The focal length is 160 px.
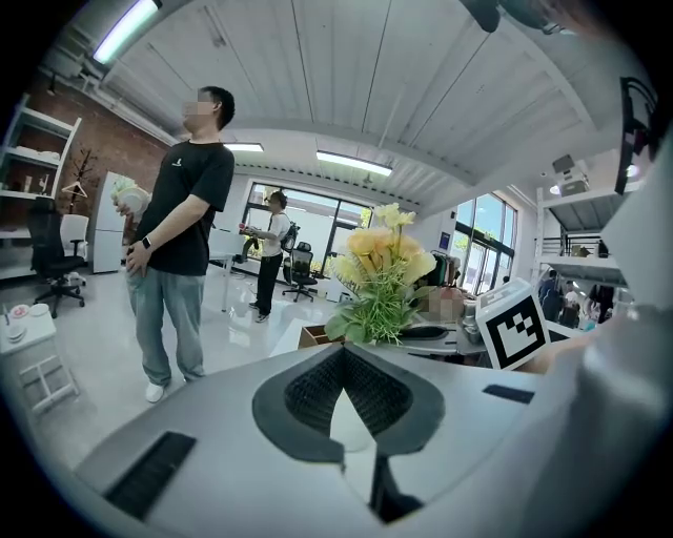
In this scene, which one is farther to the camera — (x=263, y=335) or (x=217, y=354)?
(x=263, y=335)

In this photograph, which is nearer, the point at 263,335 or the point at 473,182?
the point at 263,335

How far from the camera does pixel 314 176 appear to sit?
3.637m

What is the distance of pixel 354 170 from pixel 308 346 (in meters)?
3.461

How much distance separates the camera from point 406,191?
329.9 centimetres

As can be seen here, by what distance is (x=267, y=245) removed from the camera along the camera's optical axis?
6.182ft

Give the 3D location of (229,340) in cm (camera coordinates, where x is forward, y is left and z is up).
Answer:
(133.7, 111.5, -76.6)

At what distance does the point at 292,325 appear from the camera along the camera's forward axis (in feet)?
2.027

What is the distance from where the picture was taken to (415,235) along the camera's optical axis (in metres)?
3.841

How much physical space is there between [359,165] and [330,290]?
8.140 ft

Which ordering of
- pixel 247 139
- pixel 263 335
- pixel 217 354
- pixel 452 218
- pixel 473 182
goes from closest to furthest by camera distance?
pixel 217 354, pixel 263 335, pixel 473 182, pixel 247 139, pixel 452 218

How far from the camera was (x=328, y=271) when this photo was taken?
398.2cm

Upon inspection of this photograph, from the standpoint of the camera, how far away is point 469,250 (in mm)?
3995

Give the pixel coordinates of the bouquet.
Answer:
(384, 264)

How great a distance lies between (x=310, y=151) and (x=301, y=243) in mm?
1866

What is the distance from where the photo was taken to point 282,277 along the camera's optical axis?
385.3 cm

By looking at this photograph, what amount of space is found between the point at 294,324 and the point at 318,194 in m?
4.012

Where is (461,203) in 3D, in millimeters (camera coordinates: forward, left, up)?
(2456, -2300, 1188)
